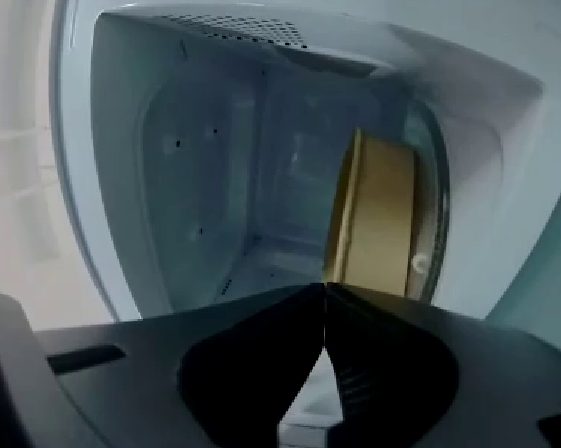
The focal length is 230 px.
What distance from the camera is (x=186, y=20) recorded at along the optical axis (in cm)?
7.3

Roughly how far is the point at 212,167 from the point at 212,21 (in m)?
0.188

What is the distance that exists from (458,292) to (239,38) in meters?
0.184

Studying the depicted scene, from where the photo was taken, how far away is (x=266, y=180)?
35.4cm

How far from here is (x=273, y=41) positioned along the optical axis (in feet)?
0.328

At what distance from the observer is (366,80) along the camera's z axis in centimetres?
18.0

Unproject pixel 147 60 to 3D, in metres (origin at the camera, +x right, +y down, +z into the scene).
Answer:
(-0.073, -0.079, 0.092)

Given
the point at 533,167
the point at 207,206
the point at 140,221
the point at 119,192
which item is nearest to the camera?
the point at 533,167

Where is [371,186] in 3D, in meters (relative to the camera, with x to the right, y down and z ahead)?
(0.058, -0.023, 0.136)

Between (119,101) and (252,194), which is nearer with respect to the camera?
(119,101)

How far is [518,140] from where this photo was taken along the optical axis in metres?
0.053

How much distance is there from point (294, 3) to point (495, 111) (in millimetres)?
93

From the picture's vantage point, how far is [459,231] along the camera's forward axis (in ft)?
0.307

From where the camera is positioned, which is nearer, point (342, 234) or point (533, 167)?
point (533, 167)

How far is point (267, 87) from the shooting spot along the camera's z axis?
0.883ft

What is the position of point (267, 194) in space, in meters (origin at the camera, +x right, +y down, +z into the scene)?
(-0.021, -0.048, 0.366)

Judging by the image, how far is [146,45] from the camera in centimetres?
8.5

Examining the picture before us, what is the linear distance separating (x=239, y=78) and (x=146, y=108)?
14.7 cm

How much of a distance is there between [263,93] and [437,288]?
0.289 m

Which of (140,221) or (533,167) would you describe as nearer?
(533,167)

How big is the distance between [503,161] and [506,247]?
0.039 metres

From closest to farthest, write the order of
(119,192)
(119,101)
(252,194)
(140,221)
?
(119,101)
(119,192)
(140,221)
(252,194)

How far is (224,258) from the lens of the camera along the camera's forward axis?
330 millimetres
